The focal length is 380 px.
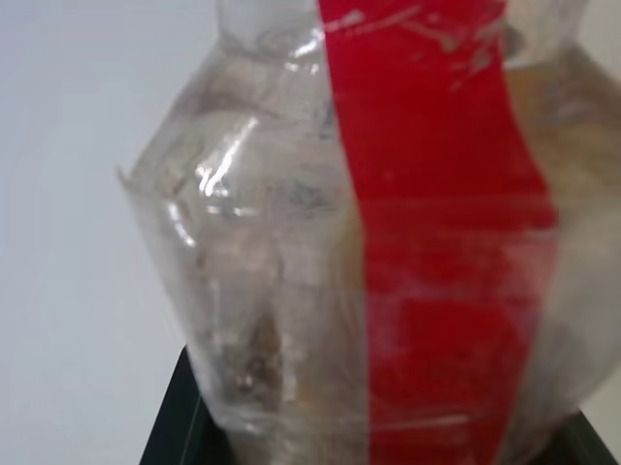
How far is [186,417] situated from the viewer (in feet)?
0.204

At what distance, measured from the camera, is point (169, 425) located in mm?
61
